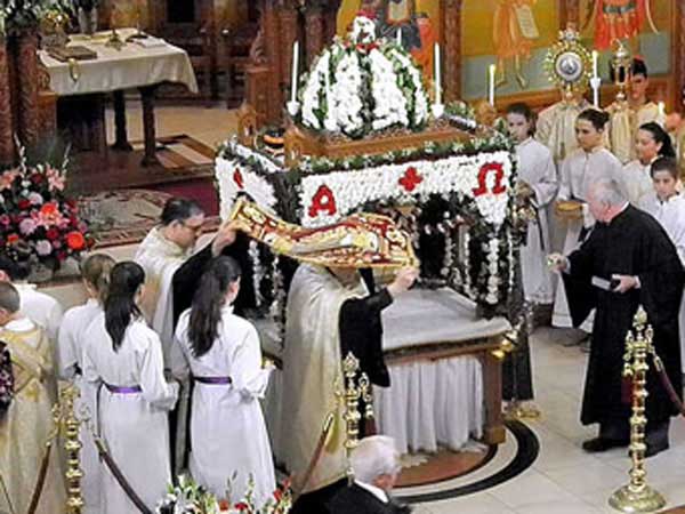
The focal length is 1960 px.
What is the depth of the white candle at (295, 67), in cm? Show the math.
Opposite edges: (296, 40), (293, 102)
Actual span ≈ 38.7 cm
Span in pixels = sqrt((296 - 293)^2 + (102 - 40)^2) = 62 px
Depth = focal length * actual span / span in pixels = 1960 * 38.7 / 62 = 1223.4 cm
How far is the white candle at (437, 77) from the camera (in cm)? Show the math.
Opposite edges: (436, 42), (438, 104)
Actual span ≈ 39.0 cm
Span in pixels = sqrt((438 - 436)^2 + (104 - 42)^2) = 62 px
Depth = focal length * actual span / span in pixels = 1960 * 39.0 / 62 = 1232.9 cm
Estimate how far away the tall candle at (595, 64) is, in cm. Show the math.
Opposite edges: (595, 50), (595, 76)
Actual span ≈ 20.6 cm
Span in pixels = 76 - 50 = 26 px
Depth = focal length * actual span / span in pixels = 1960 * 20.6 / 26 = 1552.9 cm
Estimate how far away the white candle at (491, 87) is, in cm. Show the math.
Opposite edges: (492, 63), (491, 106)
Actual span ≈ 28.6 cm
Span in pixels = sqrt((492 - 491)^2 + (106 - 63)^2) = 43 px
Depth = focal length * actual span / span in pixels = 1960 * 28.6 / 43 = 1303.6 cm
